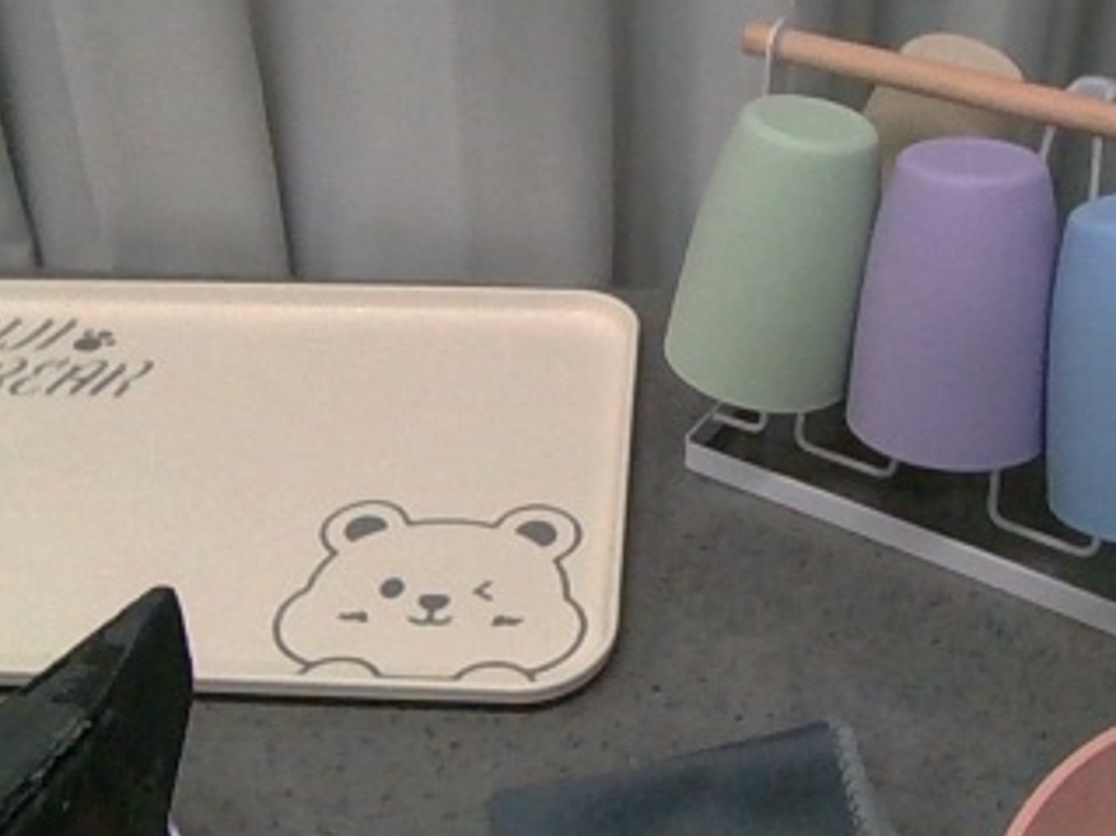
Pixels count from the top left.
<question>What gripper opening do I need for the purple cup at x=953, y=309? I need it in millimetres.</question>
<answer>approx. 64 millimetres</answer>
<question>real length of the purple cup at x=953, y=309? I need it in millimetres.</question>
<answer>approx. 119 millimetres</answer>
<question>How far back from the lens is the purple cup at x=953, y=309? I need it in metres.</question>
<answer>approx. 0.483 metres</answer>
